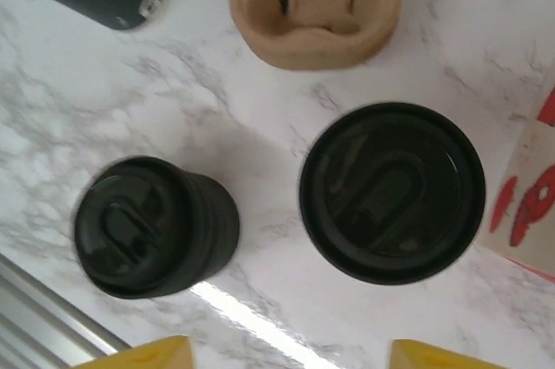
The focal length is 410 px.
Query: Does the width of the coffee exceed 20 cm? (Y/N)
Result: N.
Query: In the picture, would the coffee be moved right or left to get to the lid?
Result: Right.
